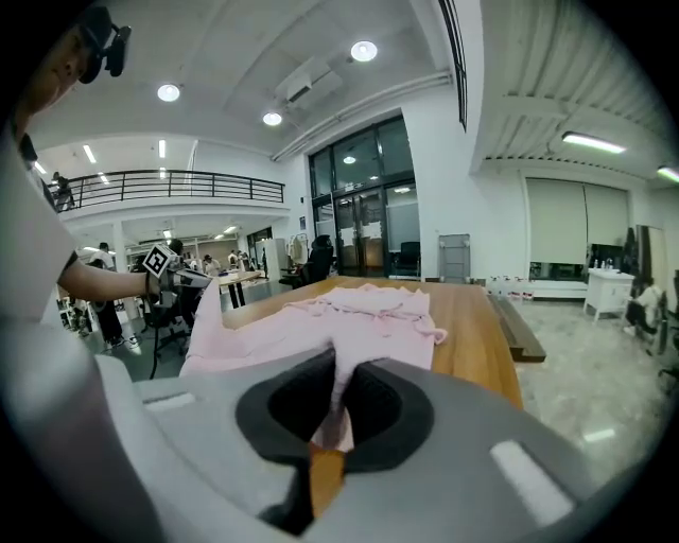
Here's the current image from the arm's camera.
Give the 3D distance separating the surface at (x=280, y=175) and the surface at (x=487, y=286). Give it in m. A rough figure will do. Roughly 7.3 m
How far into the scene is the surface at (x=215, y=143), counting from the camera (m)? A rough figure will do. Roughly 3.4 m
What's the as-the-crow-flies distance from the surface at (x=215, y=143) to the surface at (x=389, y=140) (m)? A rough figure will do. Roughly 5.2 m
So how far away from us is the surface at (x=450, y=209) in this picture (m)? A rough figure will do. Roughly 2.9 m
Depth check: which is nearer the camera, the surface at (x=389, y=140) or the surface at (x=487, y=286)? The surface at (x=487, y=286)
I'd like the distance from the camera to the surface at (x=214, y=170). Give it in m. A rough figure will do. Roughly 3.6 m
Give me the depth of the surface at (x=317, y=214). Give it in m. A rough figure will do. Roughly 5.5 m
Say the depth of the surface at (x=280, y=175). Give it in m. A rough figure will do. Roughly 5.4 m
